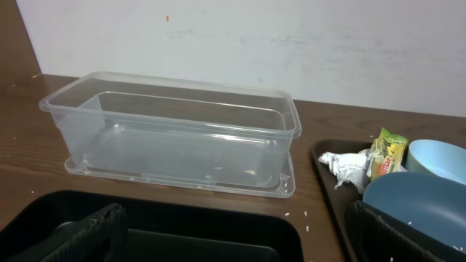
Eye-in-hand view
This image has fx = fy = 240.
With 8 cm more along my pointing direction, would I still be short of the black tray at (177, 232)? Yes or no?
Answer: yes
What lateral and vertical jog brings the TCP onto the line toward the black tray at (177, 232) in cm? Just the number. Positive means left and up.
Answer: [+6.3, -14.3]
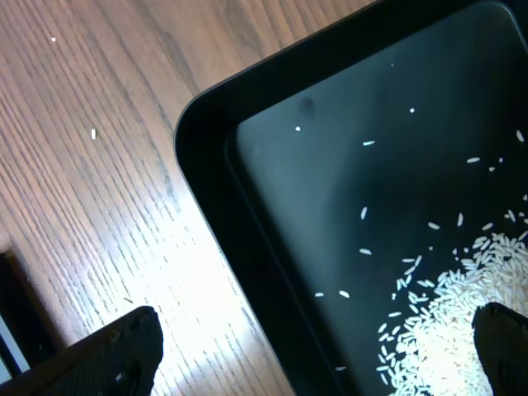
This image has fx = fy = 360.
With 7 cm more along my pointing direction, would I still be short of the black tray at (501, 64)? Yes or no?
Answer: yes
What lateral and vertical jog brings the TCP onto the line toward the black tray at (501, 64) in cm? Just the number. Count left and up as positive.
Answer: [-9.5, +5.3]
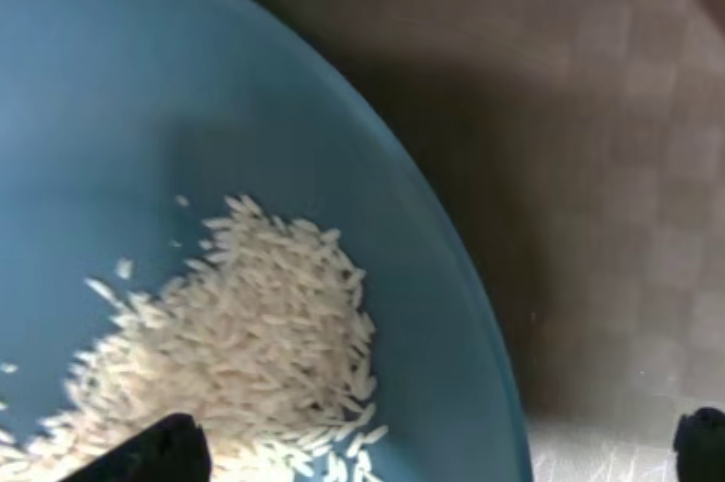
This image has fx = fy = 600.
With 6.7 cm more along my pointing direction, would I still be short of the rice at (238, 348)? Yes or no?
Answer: no
